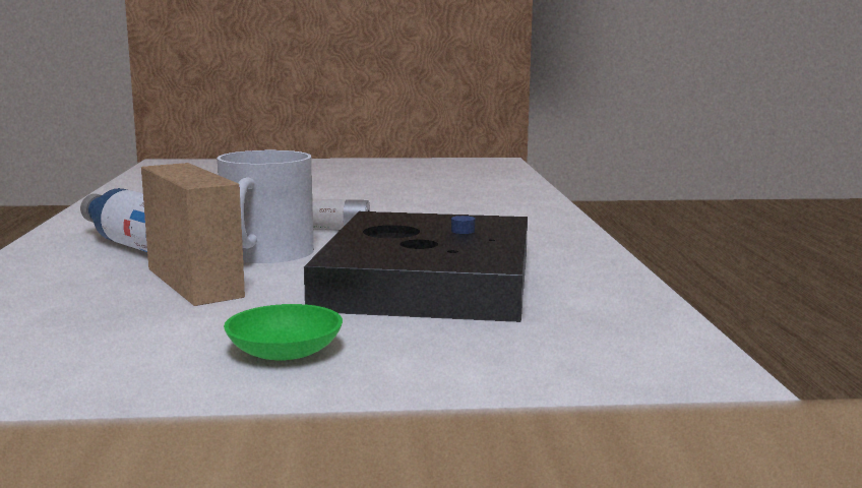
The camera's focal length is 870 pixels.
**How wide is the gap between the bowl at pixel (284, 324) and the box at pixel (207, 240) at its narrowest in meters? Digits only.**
0.086

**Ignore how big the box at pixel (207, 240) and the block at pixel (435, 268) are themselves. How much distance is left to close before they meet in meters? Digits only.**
0.058

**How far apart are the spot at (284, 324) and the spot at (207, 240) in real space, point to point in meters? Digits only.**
0.110

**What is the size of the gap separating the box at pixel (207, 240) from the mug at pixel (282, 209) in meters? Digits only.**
0.020

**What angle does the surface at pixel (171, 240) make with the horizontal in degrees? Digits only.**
90

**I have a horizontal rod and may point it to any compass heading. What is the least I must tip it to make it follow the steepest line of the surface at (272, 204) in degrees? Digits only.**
90

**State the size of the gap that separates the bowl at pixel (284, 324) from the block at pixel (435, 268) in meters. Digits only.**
0.042

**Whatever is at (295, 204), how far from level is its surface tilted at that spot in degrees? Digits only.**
90

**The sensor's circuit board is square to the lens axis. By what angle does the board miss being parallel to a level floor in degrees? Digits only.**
76

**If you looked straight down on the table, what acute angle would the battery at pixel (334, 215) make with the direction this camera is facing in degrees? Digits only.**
85

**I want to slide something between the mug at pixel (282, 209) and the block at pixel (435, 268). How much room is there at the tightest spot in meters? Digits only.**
0.040

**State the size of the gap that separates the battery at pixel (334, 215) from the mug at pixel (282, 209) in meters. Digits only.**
0.042

